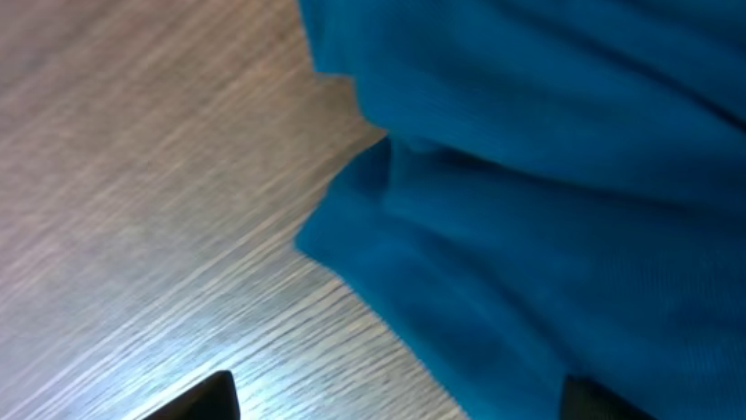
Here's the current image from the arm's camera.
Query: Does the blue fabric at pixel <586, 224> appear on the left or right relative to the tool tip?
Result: right
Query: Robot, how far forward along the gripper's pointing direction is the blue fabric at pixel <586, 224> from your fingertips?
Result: 1.8 in
